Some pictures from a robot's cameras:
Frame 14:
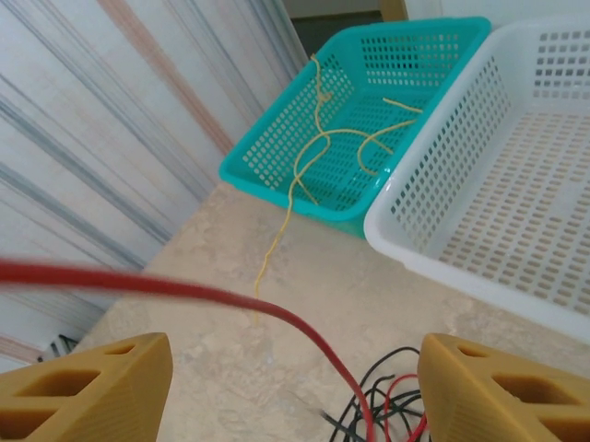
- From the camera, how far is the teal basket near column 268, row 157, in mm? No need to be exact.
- 581 mm
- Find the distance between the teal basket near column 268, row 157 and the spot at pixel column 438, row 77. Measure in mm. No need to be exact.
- 291 mm
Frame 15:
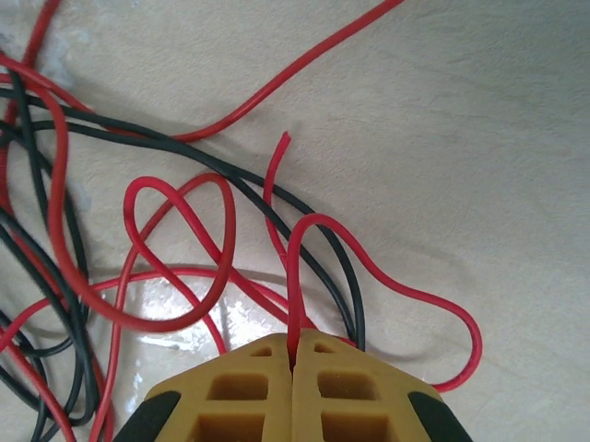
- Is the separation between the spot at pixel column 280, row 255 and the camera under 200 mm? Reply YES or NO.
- YES
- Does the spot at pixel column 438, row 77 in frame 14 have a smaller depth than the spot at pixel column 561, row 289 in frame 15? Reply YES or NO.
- NO
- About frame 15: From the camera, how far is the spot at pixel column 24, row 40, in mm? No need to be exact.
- 129 mm
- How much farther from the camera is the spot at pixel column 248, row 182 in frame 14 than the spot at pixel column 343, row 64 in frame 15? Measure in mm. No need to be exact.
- 359 mm
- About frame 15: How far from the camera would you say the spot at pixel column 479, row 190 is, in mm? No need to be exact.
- 125 mm
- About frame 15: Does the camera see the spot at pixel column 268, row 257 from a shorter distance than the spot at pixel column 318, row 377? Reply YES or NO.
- NO
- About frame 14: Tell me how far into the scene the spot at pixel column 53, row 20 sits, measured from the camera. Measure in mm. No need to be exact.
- 516 mm
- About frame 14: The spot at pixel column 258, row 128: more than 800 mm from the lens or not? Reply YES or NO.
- NO
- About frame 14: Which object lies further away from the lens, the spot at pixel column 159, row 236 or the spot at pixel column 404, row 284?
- the spot at pixel column 159, row 236
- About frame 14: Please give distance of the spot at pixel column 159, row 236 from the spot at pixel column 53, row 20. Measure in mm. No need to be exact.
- 390 mm
